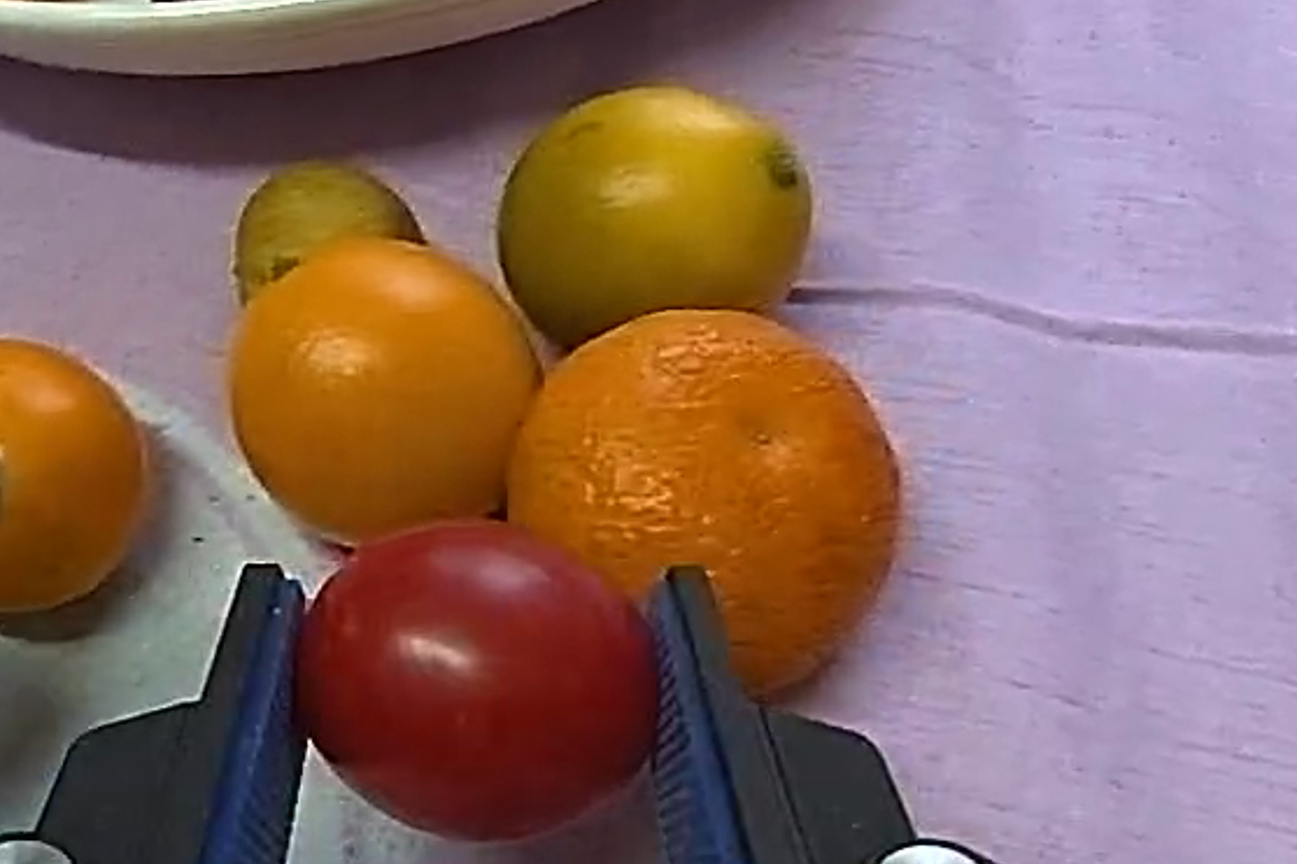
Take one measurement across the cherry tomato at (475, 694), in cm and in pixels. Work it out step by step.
Actual size: about 2.6 cm
Endpoints: (475, 522), (475, 839)
Size in pixels = 839 - 522 = 317 px
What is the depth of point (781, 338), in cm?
15.9
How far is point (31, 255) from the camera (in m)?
0.223
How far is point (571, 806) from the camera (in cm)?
11.0
